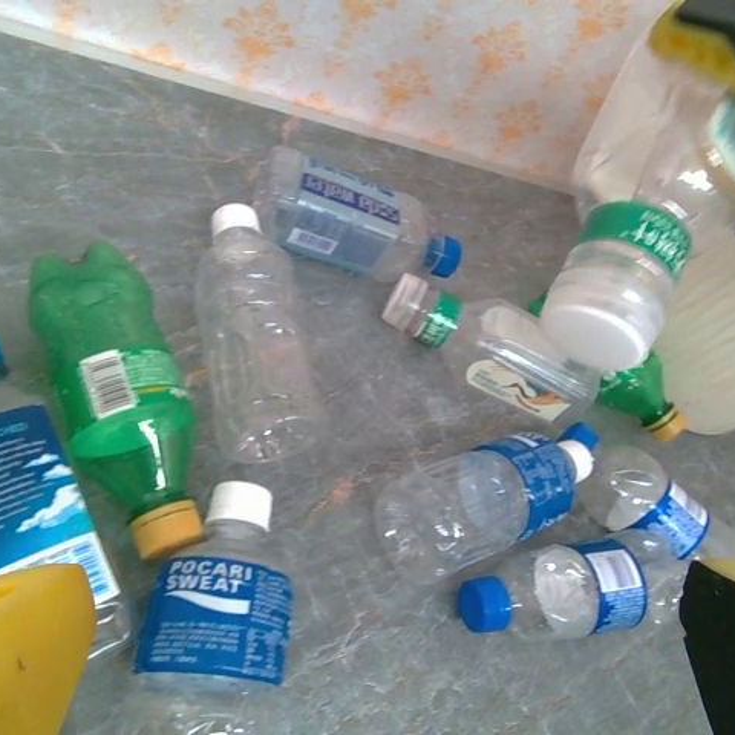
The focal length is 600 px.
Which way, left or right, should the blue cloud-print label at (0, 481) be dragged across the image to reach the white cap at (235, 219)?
right
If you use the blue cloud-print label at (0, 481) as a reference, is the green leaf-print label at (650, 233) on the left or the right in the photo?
right
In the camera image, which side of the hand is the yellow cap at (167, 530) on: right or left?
left
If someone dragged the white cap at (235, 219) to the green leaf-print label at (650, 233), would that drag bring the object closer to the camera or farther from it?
closer
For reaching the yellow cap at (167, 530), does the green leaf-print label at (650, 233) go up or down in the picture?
down
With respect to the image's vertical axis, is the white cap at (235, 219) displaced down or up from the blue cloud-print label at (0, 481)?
up
